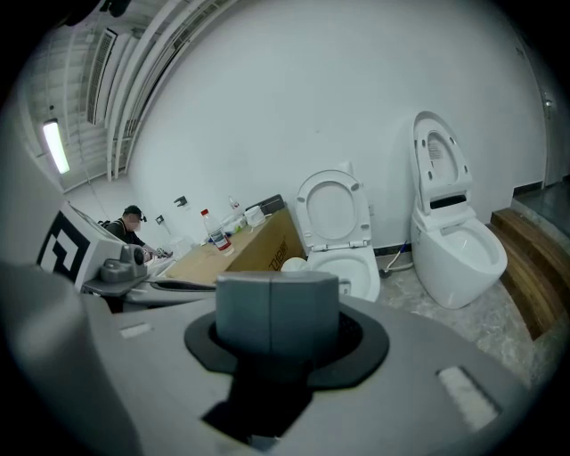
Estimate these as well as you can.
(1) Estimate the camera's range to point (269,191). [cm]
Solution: Approximately 102.7 cm
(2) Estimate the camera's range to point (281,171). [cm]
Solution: Approximately 92.0 cm
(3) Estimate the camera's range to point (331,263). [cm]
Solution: Approximately 73.2 cm
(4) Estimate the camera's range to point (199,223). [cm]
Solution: Approximately 155.9 cm
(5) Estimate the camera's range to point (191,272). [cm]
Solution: Approximately 52.9 cm
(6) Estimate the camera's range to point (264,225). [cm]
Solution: Approximately 74.1 cm
